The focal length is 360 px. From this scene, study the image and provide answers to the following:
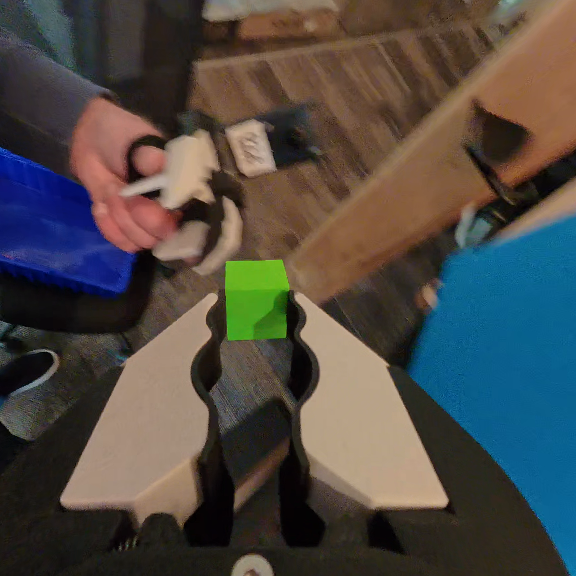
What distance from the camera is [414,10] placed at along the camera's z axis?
3.015 m

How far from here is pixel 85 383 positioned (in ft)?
3.938

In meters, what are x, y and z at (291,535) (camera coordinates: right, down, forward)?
(0.001, 0.217, 0.290)

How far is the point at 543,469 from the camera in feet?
0.770

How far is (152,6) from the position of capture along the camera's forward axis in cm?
78.7

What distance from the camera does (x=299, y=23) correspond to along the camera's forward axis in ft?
7.492

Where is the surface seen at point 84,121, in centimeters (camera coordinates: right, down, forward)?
(-16.3, -12.7, 28.9)

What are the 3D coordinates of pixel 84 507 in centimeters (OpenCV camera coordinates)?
(-3.5, 3.8, 5.4)

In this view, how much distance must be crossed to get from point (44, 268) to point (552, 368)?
0.862 metres

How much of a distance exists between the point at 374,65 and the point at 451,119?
7.782ft

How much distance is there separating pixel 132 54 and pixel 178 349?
966 mm

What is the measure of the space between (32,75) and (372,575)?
37.3 centimetres

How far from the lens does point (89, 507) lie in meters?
0.055

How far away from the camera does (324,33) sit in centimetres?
260.0

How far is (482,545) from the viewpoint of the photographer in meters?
0.056

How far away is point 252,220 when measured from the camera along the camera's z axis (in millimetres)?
1800
